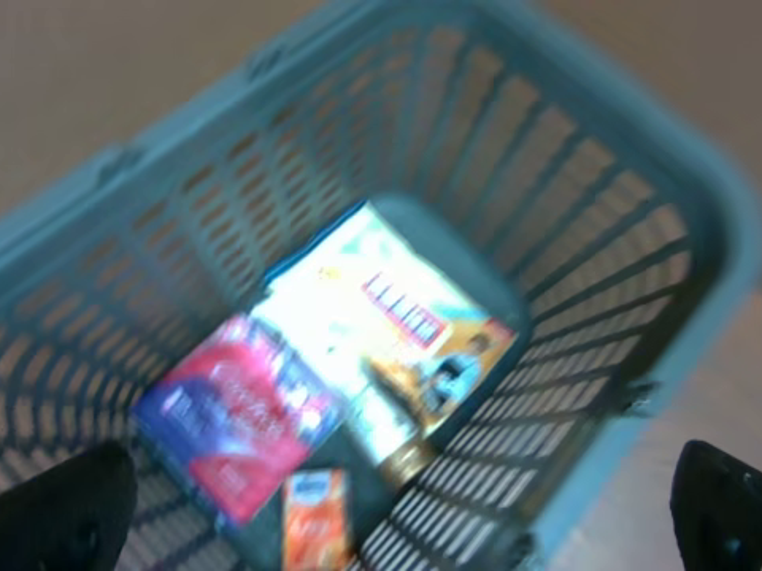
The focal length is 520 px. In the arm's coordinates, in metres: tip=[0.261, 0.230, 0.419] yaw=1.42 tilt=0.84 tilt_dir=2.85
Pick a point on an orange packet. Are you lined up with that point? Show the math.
Orange packet: pixel (316, 538)
Going straight down, the gripper lands at: (322, 483)
Error right in the picture ≈ -0.003 m
Error up in the picture ≈ -0.042 m
Picture right, in the arm's axes = (cos(yaw), sin(yaw)) = (cos(1.42), sin(1.42)) = (0.150, 0.989)
Picture up, in the arm's axes = (-sin(yaw), cos(yaw)) = (-0.989, 0.150)
Move = error right * picture right + error up * picture up = -0.003 * (0.150, 0.989) + (-0.042) * (-0.989, 0.150) = (0.041, -0.009) m
Target = tip + move = (0.261, 0.230) + (0.041, -0.009) = (0.302, 0.221) m
Length of the move = sqrt(0.041^2 + (-0.009)^2) = 0.042 m
Lined up (within 0.02 m)? 0.042 >= 0.02, so no
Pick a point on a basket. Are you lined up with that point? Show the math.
Basket: pixel (440, 103)
Going straight down, the gripper lands at: (322, 483)
Error right in the picture ≈ 0.074 m
Error up in the picture ≈ 0.290 m
Picture right, in the arm's axes = (cos(yaw), sin(yaw)) = (cos(1.42), sin(1.42)) = (0.150, 0.989)
Picture up, in the arm's axes = (-sin(yaw), cos(yaw)) = (-0.989, 0.150)
Move = error right * picture right + error up * picture up = 0.074 * (0.150, 0.989) + 0.290 * (-0.989, 0.150) = (-0.276, 0.117) m
Target = tip + move = (0.261, 0.230) + (-0.276, 0.117) = (-0.015, 0.347) m
Length of the move = sqrt((-0.276)^2 + 0.117^2) = 0.300 m
Lined up (within 0.02 m)? 0.300 >= 0.02, so no
